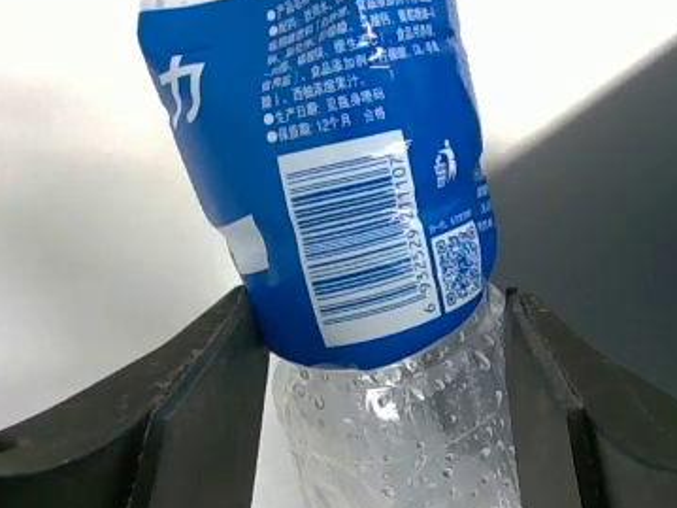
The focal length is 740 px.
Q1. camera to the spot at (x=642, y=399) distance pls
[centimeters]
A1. Approximately 8.6 centimeters

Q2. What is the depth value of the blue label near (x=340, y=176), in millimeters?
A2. Approximately 120 millimeters

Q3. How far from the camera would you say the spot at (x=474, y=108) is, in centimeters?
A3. Approximately 13.1 centimeters

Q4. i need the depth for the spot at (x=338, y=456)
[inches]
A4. Approximately 5.7 inches

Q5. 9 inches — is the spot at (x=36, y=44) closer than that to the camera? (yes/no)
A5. No

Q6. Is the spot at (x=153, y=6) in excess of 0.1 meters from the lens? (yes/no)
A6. Yes

